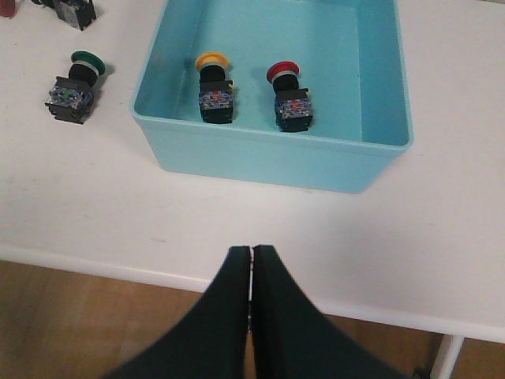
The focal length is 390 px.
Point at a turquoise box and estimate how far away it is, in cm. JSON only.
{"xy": [344, 43], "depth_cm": 51.2}
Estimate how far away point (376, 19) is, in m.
0.456
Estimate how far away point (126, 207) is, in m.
0.386
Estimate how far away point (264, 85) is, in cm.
47.0
